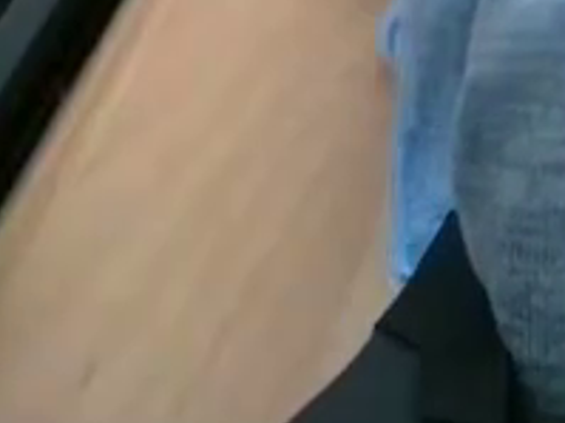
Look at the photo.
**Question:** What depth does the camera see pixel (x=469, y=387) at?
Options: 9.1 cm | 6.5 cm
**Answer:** 6.5 cm

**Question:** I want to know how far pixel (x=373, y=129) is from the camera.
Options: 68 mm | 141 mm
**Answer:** 141 mm

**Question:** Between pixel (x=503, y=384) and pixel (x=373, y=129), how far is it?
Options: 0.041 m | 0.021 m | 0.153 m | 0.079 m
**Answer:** 0.079 m

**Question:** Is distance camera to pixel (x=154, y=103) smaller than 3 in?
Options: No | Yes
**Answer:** No

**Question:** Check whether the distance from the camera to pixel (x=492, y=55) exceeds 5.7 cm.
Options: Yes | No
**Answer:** Yes

